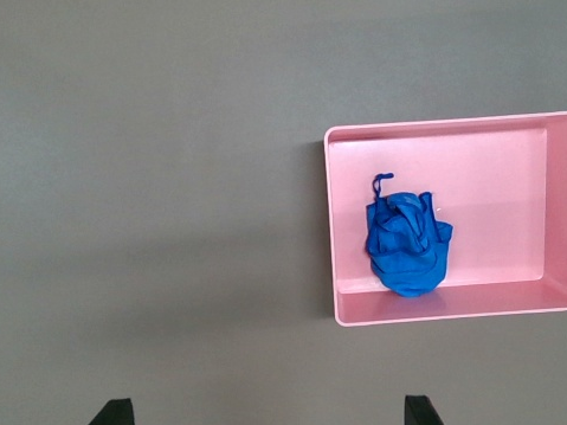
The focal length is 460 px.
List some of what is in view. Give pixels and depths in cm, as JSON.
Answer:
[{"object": "pink bin", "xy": [463, 308], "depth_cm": 57.4}, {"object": "blue wad", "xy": [406, 249], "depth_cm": 61.0}]

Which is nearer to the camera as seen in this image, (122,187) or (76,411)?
(122,187)

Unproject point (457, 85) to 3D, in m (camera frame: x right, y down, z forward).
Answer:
(0.231, -0.168, 0.607)

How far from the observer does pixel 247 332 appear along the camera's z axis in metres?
0.662

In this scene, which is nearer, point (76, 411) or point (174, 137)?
point (174, 137)

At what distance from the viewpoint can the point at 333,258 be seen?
0.572 m

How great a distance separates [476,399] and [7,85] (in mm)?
798

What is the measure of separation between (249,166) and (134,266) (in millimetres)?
218

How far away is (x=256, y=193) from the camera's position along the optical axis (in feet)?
2.086

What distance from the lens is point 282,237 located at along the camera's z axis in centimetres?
64.2

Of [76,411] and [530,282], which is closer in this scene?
[530,282]

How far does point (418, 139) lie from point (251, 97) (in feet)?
0.757

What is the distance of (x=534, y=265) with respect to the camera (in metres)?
0.635

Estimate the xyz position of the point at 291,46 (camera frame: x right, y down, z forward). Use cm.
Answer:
(1.1, -21.5, 60.9)

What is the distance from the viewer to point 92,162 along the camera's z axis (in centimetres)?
63.9

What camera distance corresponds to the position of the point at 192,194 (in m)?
0.639

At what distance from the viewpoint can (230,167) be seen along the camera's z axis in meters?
0.632

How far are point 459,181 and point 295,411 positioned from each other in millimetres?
413
